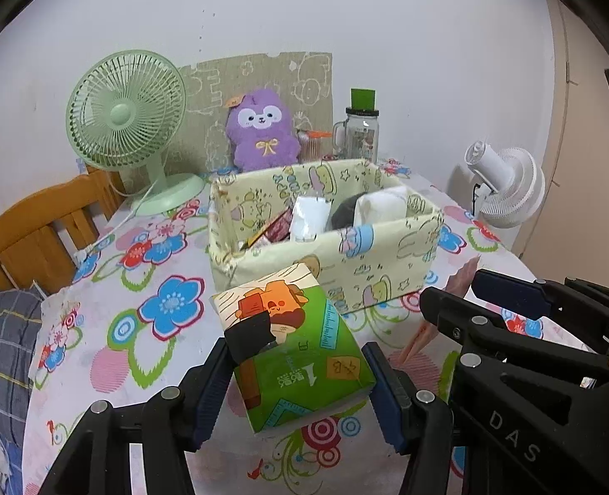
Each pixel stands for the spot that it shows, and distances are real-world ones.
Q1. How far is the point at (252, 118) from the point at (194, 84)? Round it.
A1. Around 18cm

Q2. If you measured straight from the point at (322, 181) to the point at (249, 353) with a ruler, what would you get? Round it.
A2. Around 24cm

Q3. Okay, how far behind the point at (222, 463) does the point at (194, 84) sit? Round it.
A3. Around 34cm

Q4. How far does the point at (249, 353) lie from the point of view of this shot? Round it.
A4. Around 10cm

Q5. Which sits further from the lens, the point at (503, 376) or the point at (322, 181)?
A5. The point at (322, 181)

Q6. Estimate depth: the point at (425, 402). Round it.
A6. Around 6cm

